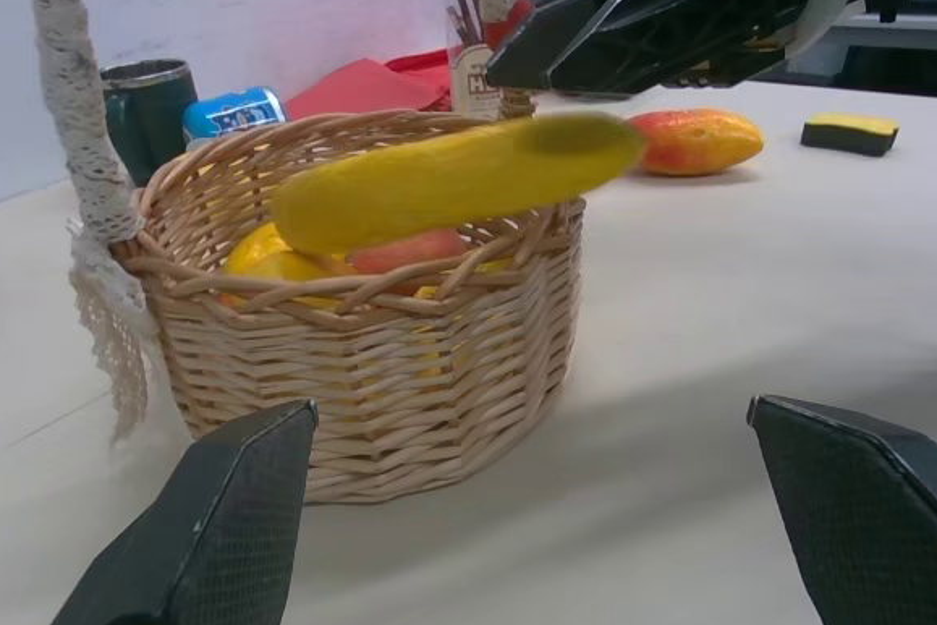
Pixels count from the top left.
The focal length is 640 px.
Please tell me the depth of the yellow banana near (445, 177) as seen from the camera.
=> I'd say 215 mm.
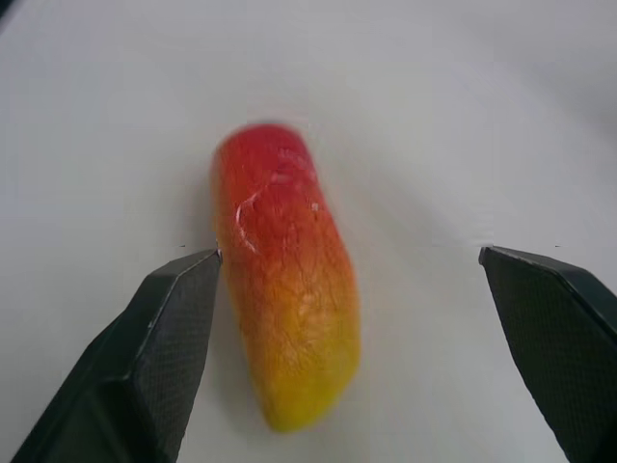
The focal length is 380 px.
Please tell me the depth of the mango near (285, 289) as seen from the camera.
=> I'd say 130 mm.
